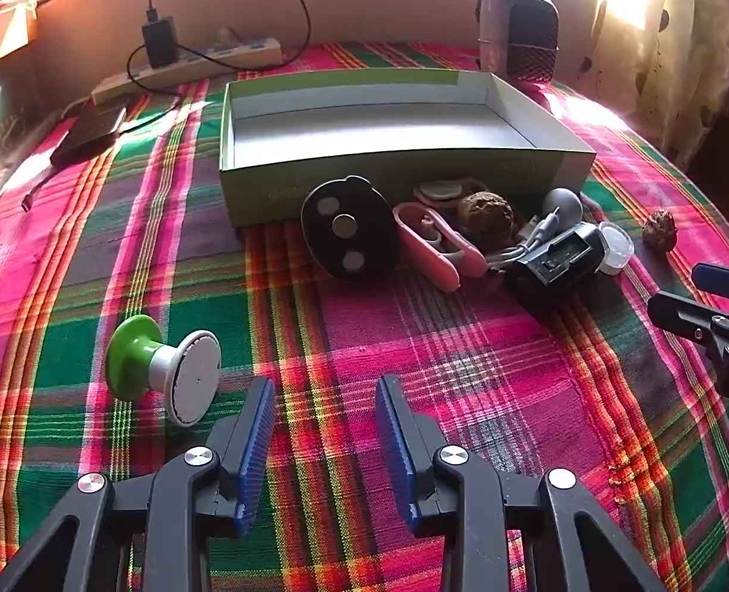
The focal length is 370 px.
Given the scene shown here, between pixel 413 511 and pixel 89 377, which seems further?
pixel 89 377

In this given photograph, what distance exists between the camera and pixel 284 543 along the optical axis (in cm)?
9.4

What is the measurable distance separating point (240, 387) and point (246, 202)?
0.301 feet

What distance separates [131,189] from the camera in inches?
8.11

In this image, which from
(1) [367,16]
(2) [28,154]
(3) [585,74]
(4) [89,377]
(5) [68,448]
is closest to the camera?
(5) [68,448]

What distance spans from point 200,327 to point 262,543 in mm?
90

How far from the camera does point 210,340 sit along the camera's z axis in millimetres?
114

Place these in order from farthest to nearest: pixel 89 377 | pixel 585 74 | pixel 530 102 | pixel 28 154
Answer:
pixel 585 74 → pixel 28 154 → pixel 530 102 → pixel 89 377

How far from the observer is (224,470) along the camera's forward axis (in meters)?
0.07

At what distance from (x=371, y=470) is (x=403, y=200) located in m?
0.14

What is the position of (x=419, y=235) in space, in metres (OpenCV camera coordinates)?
(0.026, -0.028, 0.167)

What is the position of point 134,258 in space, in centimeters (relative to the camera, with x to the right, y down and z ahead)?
(-12.1, -2.0, 16.6)

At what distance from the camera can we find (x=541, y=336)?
149 millimetres

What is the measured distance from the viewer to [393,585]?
8.7cm

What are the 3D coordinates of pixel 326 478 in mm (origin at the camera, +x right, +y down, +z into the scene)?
(-11, 60, 109)

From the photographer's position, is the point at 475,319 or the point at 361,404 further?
the point at 475,319

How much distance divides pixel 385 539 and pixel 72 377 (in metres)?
0.14

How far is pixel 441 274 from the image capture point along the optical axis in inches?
5.94

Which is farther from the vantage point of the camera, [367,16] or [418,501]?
[367,16]

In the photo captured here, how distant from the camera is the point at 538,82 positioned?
0.36m

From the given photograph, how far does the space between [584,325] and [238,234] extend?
17.9cm

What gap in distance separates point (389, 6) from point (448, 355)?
0.57 m

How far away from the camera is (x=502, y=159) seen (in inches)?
7.39
